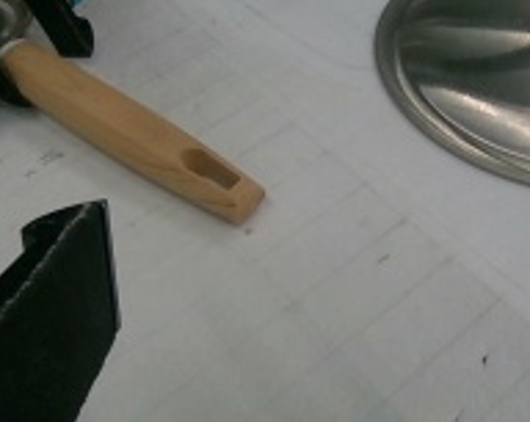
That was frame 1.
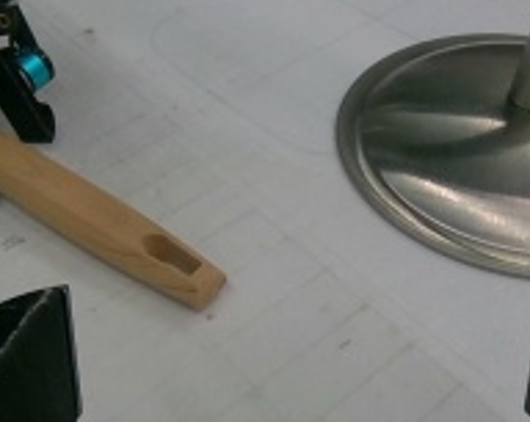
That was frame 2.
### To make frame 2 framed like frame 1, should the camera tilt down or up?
down

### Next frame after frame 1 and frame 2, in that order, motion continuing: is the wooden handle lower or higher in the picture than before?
lower

